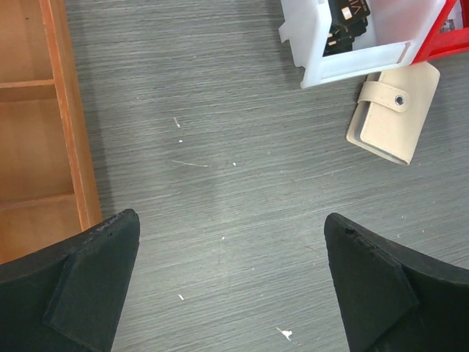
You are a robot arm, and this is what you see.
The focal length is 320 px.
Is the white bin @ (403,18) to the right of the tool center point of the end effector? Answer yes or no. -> Yes
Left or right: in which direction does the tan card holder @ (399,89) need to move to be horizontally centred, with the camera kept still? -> left
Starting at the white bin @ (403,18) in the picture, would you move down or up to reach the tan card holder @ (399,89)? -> down
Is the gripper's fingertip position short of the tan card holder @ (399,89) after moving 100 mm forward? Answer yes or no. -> Yes
